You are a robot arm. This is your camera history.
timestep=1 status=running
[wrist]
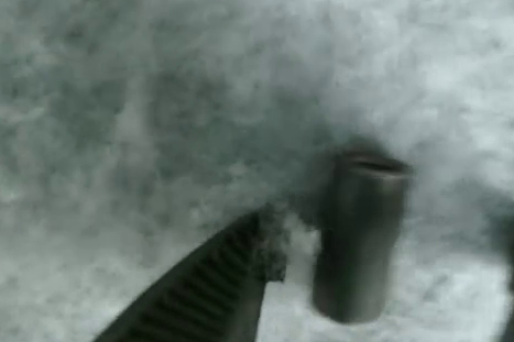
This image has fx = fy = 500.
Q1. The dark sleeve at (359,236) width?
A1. ~1.6 cm.

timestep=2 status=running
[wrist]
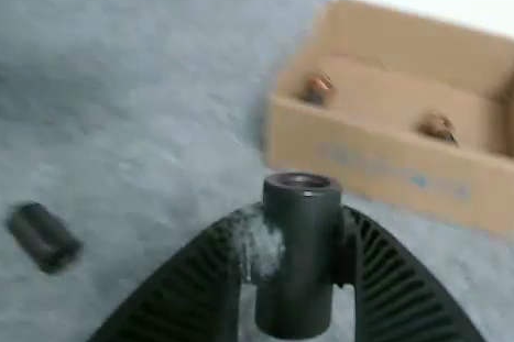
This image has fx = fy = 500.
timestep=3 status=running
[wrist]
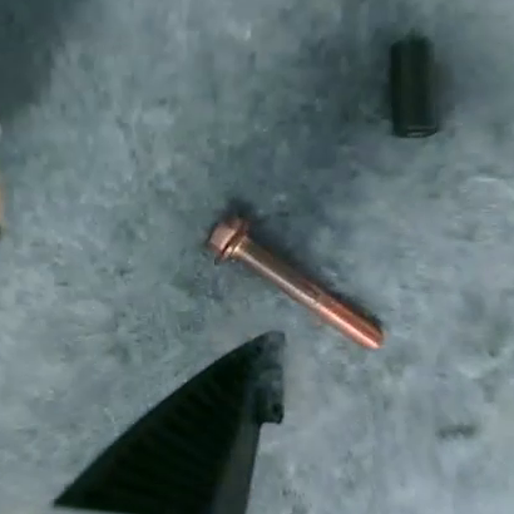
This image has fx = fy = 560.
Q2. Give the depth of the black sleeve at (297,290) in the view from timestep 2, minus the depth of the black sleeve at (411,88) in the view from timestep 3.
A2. -9.3 cm.

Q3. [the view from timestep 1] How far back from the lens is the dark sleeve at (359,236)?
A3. ~10.1 cm.

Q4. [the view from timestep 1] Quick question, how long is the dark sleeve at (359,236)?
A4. ~3.7 cm.

